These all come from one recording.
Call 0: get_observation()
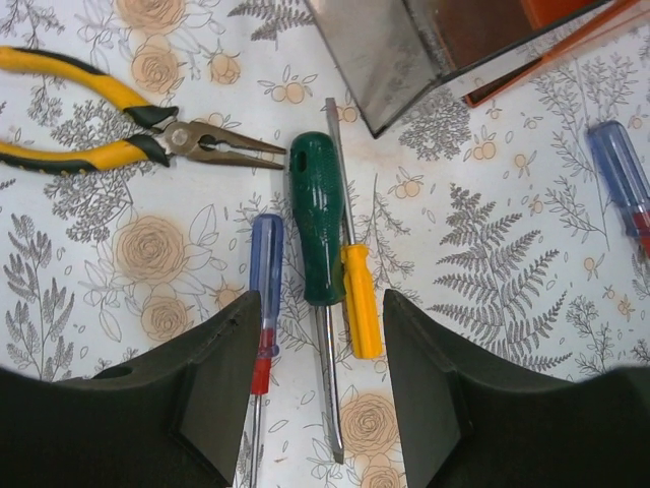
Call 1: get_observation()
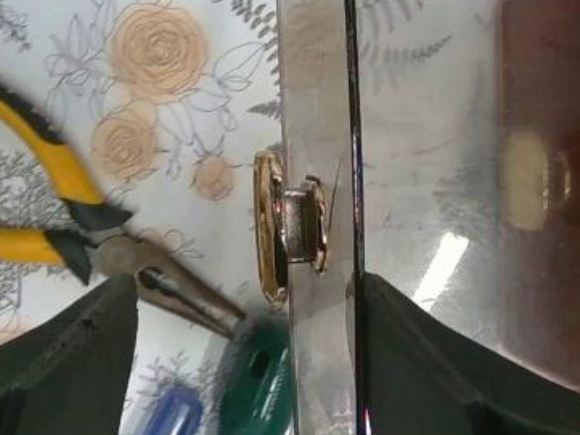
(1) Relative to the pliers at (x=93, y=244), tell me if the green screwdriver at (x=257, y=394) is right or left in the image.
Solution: right
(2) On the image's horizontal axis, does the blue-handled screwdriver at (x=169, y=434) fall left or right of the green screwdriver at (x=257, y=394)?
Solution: left
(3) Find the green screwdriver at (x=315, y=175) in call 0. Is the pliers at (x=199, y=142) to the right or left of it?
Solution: left
